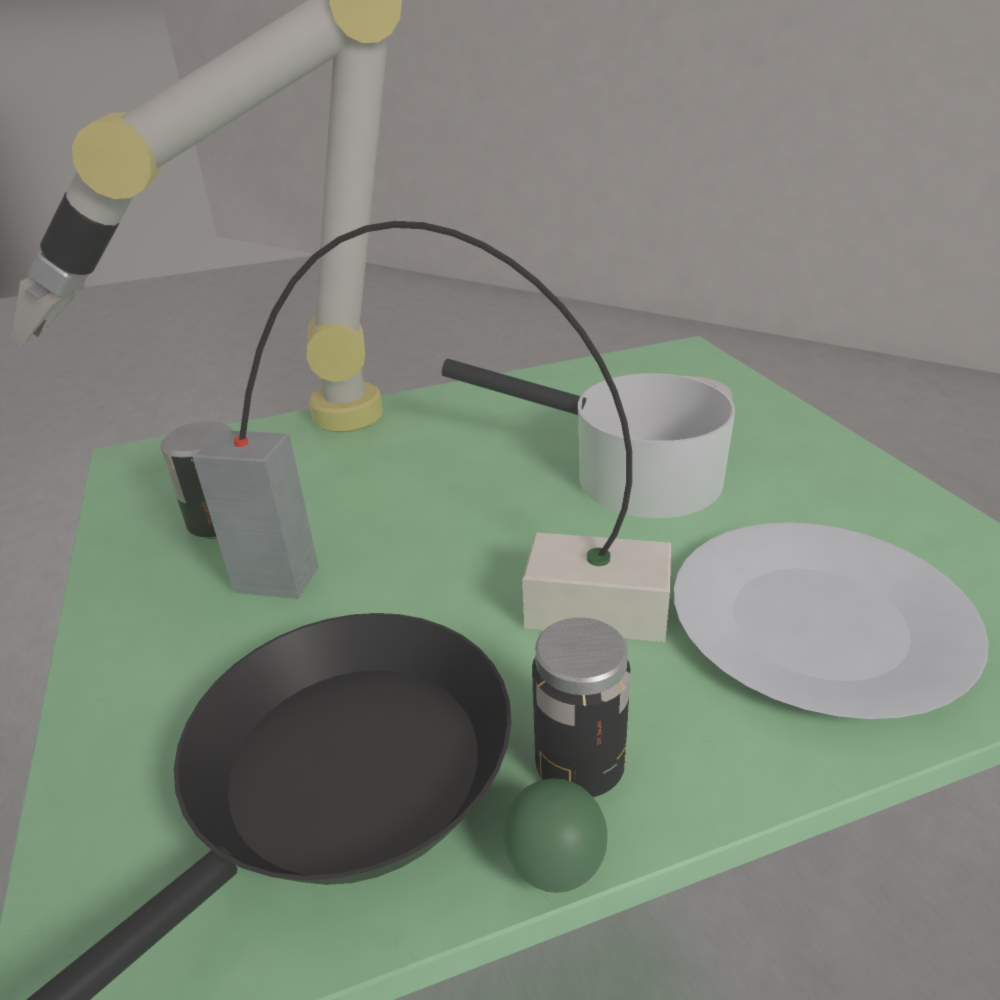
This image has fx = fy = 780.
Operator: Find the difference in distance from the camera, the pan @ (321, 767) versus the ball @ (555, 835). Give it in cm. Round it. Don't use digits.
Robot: Twelve centimetres.
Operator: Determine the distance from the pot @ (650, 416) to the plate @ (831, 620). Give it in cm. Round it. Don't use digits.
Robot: Thirty-six centimetres.
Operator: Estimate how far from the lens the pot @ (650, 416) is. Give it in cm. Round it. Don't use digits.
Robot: Ninety-six centimetres.
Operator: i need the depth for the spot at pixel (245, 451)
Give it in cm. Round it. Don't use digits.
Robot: Sixty-nine centimetres.
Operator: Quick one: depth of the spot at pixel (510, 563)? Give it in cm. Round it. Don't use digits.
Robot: Seventy-nine centimetres.
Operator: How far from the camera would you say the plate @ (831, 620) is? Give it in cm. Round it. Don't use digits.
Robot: Sixty-nine centimetres.
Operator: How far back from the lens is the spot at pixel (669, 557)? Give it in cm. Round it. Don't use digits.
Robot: Sixty-nine centimetres.
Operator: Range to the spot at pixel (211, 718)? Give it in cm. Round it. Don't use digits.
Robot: Fifty-nine centimetres.
